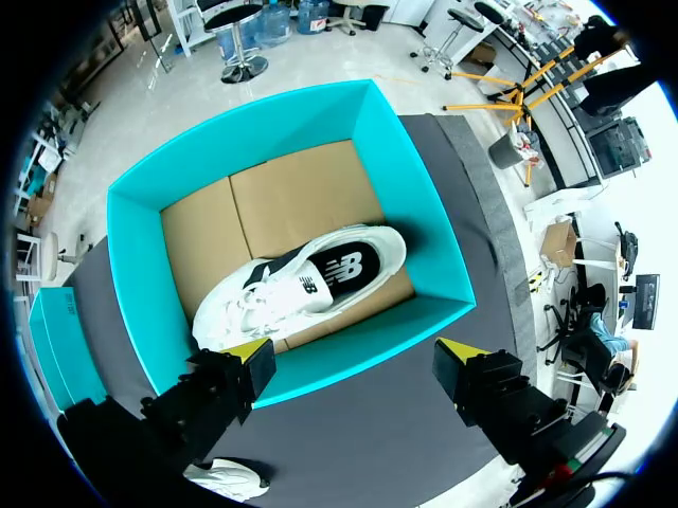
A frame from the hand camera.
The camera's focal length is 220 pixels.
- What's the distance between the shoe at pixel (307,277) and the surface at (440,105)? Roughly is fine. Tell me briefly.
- About 181 cm.
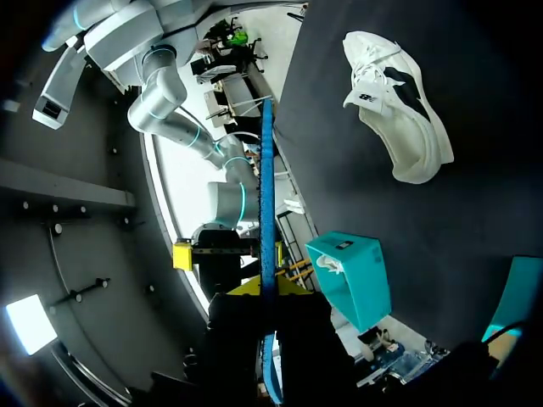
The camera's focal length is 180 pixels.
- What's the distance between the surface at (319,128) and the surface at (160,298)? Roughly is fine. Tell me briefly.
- About 364 cm.
